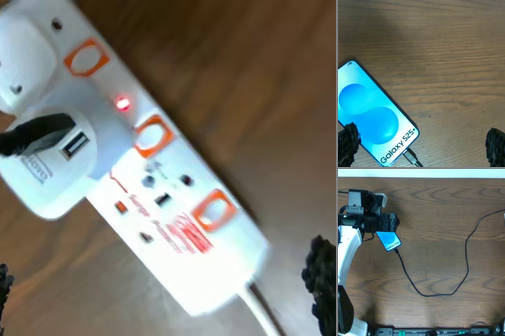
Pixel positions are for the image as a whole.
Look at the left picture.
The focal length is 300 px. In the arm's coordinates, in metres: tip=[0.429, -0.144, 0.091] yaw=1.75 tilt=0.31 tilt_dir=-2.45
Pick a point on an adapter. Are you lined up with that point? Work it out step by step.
Adapter: pixel (48, 169)
Where the gripper would land: (166, 205)
Gap right in the picture ≈ -0.052 m
Gap up in the picture ≈ 0.026 m
Picture right, in the arm's axes = (cos(yaw), sin(yaw)) = (cos(1.75), sin(1.75)) = (-0.178, 0.984)
Picture up, in the arm's axes = (-sin(yaw), cos(yaw)) = (-0.984, -0.178)
Move = gap right × picture right + gap up × picture up = -0.052 × (-0.178, 0.984) + 0.026 × (-0.984, -0.178) = (-0.016, -0.056) m
New position = tip + move = (0.429, -0.144) + (-0.016, -0.056) = (0.413, -0.200) m
Length of the move = √((-0.016)² + (-0.056)²) = 0.058 m
Lined up (within 0.02 m)? 0.058 ≥ 0.02, so no
